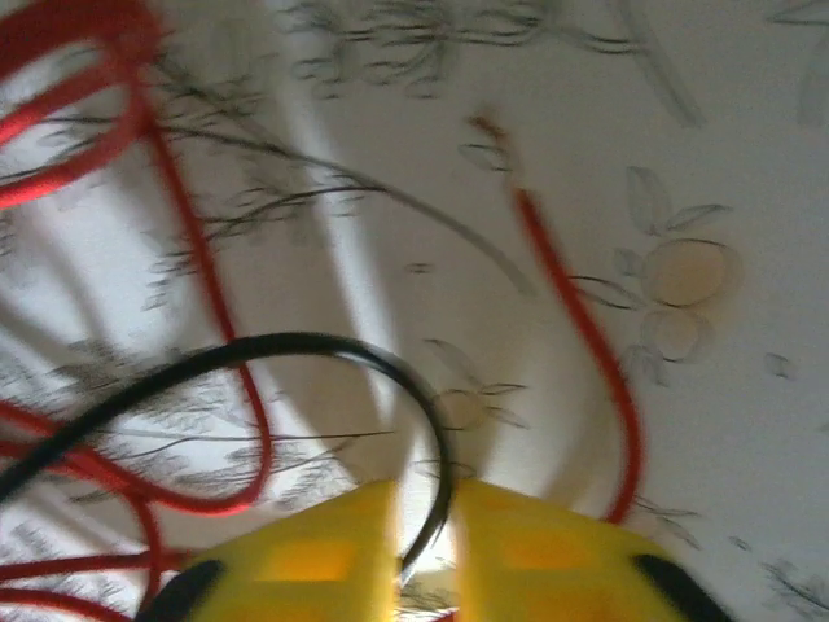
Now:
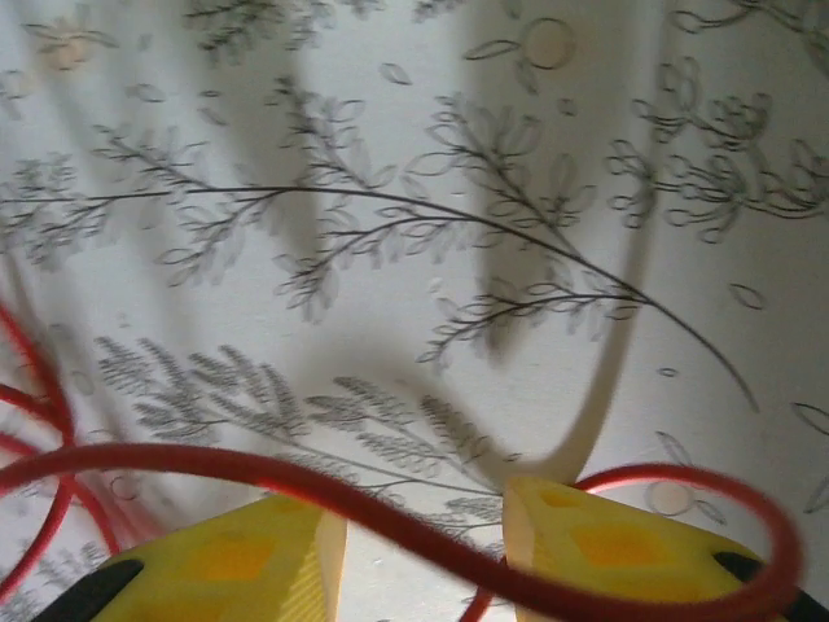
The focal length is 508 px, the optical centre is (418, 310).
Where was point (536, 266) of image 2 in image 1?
[234, 170]
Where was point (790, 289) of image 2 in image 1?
[535, 137]
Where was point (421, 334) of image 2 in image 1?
[139, 279]
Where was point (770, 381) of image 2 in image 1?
[537, 255]
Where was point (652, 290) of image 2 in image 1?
[375, 172]
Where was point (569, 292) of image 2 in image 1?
[281, 194]
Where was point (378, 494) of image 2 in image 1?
[158, 460]
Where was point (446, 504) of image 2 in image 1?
[227, 458]
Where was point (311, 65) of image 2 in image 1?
out of view
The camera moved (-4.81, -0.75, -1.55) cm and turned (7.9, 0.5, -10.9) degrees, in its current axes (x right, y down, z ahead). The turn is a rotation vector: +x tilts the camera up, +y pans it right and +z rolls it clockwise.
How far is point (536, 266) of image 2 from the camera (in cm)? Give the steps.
In image 1: (234, 170)
Lens distortion: small
Corrected for the turn = (234, 170) rotated by (-7.9, -0.5, 10.9) degrees = (257, 211)
Disparity in x = 257 - 536 = -279 px
Pixels from centre = 257 - 418 = -161 px
Depth = (focal length * move right - pixels from centre * move ahead) / disparity = (508 * (-4.81) - (-161) * (-1.55)) / (-279) = (-2443.48 - 249.55) / (-279) = -2693.03 / (-279) = 9.7 cm
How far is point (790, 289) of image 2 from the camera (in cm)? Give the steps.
In image 1: (535, 137)
Lens distortion: small
Corrected for the turn = (535, 137) rotated by (-7.9, -0.5, 10.9) degrees = (550, 236)
Disparity in x = 550 - 790 = -240 px
Pixels from centre = 550 - 418 = 132 px
Depth = (focal length * move right - pixels from centre * move ahead) / disparity = (508 * (-4.81) - 132 * (-1.55)) / (-240) = (-2443.48 - (-204.6)) / (-240) = -2238.88 / (-240) = 9.3 cm
